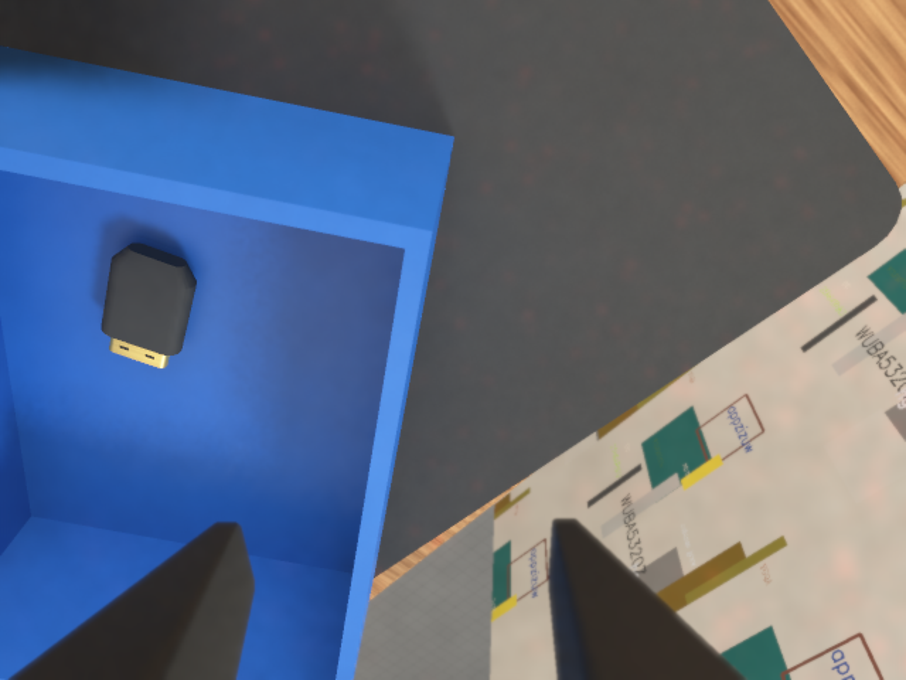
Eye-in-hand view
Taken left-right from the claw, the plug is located 0.091 meters left.
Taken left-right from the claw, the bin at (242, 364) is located 0.067 meters left.
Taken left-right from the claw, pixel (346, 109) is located 0.025 meters left.
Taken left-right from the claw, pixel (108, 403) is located 0.120 meters left.
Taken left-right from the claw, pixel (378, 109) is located 0.015 meters left.
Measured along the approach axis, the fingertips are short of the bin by 0.142 meters.
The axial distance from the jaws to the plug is 0.135 meters.
